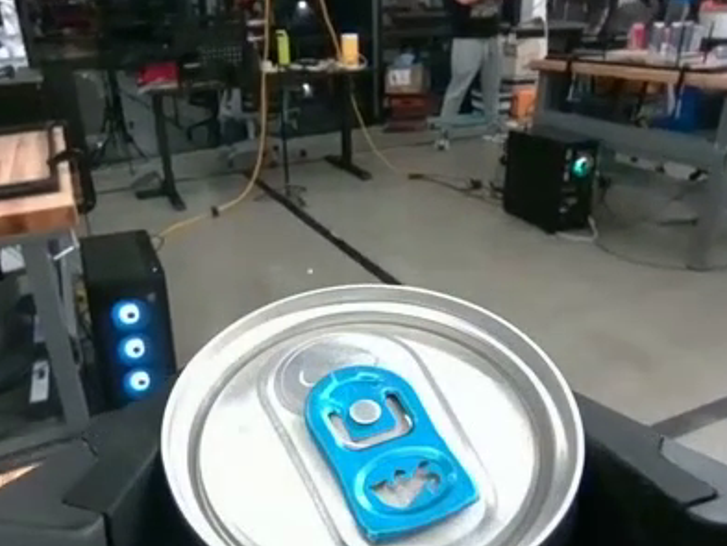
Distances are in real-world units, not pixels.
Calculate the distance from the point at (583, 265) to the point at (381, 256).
0.95 m
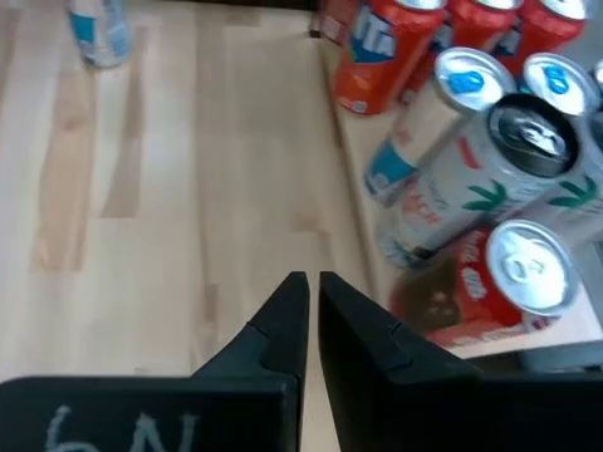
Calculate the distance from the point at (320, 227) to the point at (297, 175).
0.06 m
